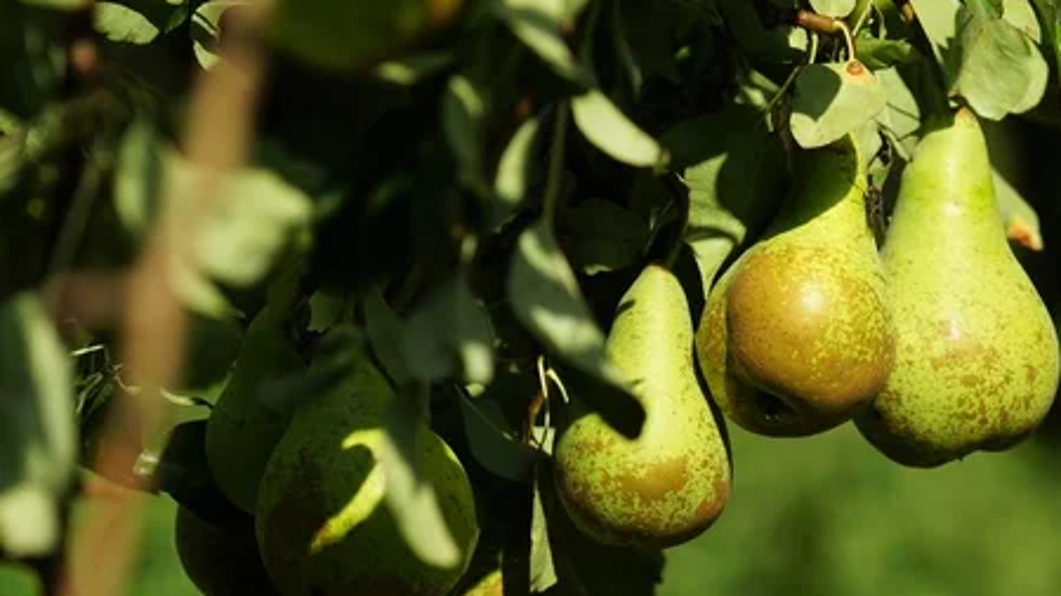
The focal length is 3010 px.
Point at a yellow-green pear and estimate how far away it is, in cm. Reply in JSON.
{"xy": [960, 316], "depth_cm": 94.0}
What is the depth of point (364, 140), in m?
0.780
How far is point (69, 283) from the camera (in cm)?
74.7
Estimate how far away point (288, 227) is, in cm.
75.0
